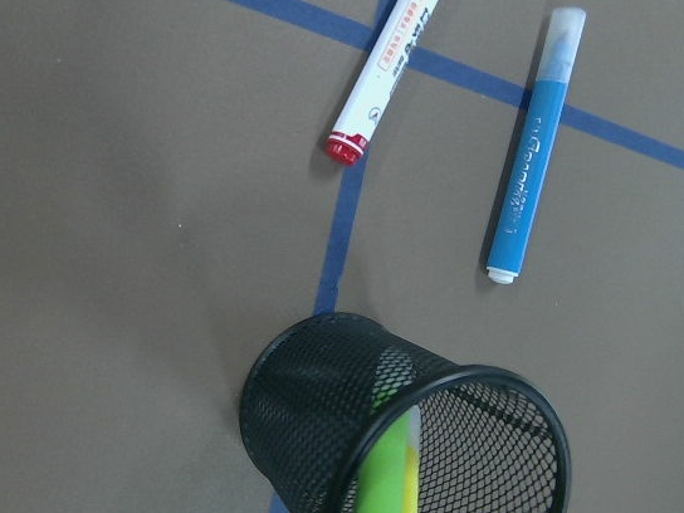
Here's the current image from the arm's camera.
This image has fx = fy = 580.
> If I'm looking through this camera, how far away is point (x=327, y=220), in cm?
The depth is 24.9 cm.
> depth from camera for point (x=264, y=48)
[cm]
The depth is 22.9 cm.
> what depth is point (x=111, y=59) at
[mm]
Depth: 206 mm.
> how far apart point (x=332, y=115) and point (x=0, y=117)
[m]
Somewhere around 0.121 m.
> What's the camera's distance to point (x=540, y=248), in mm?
Its depth is about 301 mm.
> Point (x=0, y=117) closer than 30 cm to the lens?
Yep.
